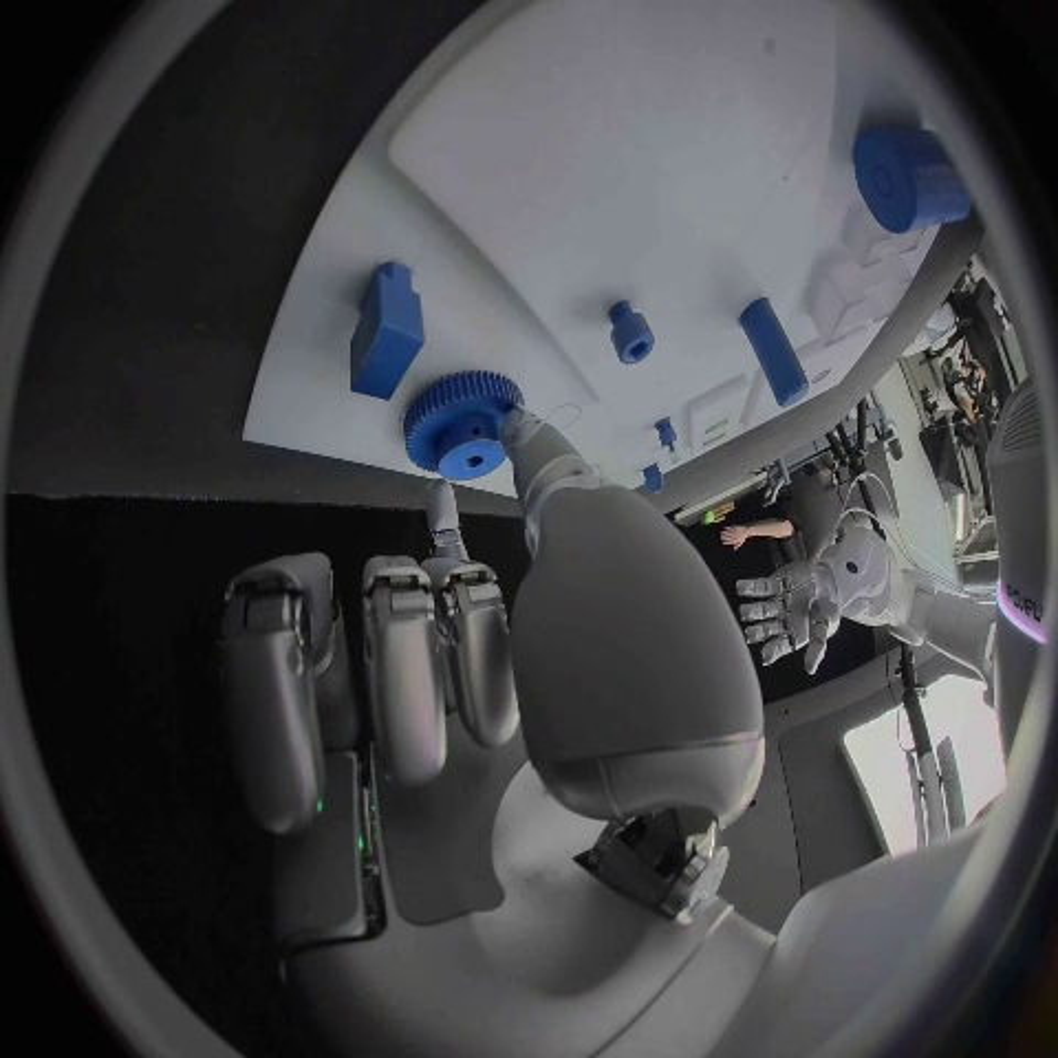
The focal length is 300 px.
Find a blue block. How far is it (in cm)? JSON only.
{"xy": [389, 329], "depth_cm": 5.9}
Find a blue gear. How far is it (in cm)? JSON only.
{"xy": [466, 422], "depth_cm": 12.3}
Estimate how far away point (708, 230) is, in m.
0.062
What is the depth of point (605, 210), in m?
0.057
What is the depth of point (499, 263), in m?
0.064
